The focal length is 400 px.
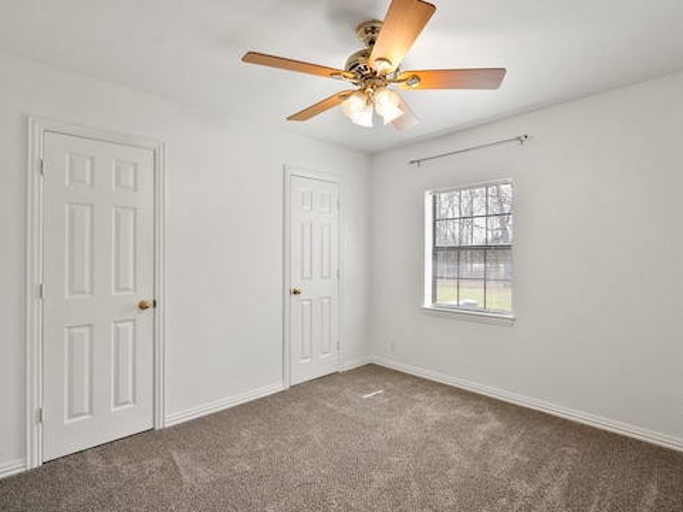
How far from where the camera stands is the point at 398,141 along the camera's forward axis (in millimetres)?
4044

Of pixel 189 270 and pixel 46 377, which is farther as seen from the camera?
pixel 189 270

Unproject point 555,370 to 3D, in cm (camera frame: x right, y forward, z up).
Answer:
(170, 306, -91)

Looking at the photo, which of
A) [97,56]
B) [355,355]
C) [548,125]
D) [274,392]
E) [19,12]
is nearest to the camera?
[19,12]

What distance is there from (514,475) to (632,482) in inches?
24.8

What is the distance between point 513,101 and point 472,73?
4.38 ft

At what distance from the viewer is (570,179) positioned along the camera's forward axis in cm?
297

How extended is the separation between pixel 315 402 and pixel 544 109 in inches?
120

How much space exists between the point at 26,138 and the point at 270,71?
59.6 inches

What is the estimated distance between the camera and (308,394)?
3577 millimetres

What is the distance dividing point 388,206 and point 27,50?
315cm

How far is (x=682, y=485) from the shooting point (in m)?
2.07

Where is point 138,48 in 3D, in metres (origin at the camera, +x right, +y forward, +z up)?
(-1.16, 2.33, 1.19)

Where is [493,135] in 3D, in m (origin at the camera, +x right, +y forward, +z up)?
(1.35, 3.44, 1.06)

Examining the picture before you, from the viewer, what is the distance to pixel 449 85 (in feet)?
6.65

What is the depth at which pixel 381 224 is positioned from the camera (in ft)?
14.7

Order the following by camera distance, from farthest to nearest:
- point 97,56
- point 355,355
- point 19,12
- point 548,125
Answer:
1. point 355,355
2. point 548,125
3. point 97,56
4. point 19,12

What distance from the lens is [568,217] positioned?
2.99m

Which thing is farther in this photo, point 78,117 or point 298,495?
point 78,117

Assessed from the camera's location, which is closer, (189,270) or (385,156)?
(189,270)

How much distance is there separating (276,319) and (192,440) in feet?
4.01

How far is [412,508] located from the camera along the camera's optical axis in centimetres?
198

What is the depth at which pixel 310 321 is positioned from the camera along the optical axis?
398 centimetres
